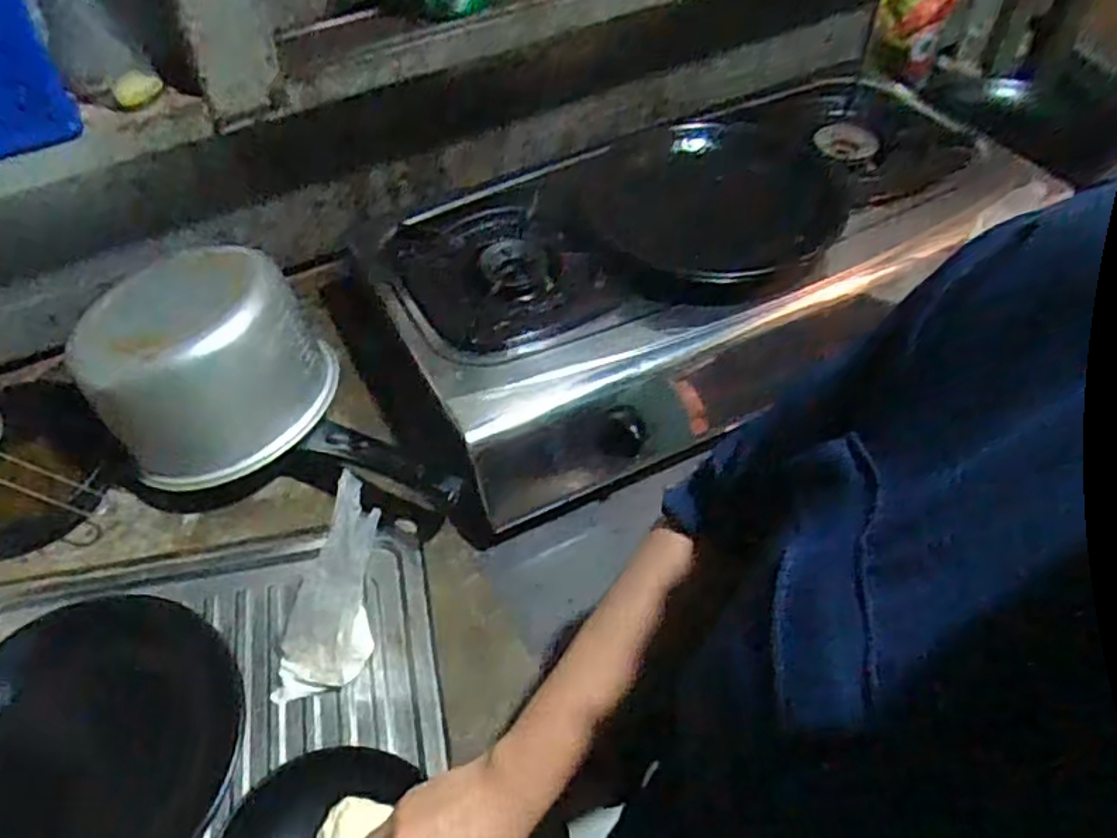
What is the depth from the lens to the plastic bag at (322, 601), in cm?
63.7
